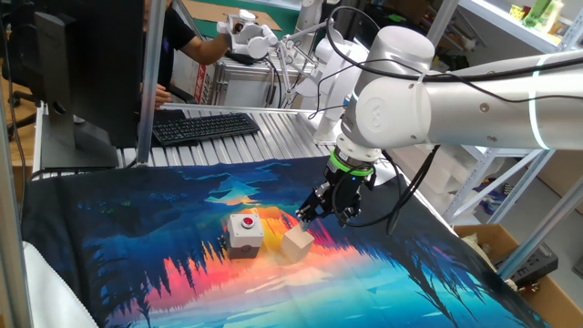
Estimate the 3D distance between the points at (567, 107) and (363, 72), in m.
0.36
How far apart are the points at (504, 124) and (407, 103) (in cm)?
11.9
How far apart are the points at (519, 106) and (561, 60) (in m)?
0.06
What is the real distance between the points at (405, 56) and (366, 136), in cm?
14.6
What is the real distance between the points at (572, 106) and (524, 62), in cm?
7.4
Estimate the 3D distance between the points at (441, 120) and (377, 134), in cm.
9.4
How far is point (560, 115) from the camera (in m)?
0.39
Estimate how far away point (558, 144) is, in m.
0.41
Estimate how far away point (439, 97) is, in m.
0.48
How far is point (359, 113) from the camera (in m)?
0.58
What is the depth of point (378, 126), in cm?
55.4
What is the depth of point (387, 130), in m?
0.55
